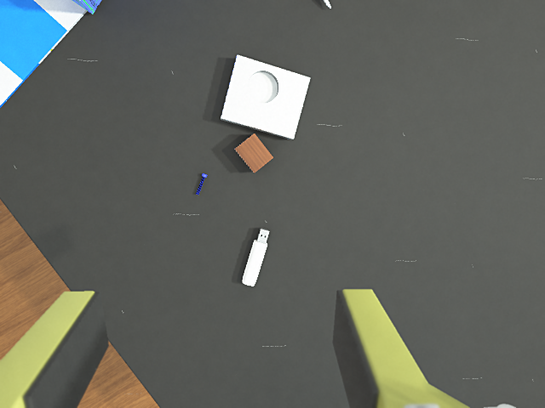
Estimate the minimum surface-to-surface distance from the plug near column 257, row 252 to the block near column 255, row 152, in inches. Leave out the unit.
2.0
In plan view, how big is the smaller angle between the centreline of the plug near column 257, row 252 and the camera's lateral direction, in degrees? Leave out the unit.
73
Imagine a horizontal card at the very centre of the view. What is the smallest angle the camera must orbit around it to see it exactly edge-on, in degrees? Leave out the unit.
79
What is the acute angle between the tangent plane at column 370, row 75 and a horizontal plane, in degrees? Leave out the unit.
0
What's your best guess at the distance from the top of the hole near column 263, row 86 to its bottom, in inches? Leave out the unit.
0.3
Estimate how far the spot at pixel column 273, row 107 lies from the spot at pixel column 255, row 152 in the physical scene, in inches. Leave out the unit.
1.6
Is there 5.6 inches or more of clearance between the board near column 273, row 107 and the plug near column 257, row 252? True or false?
False
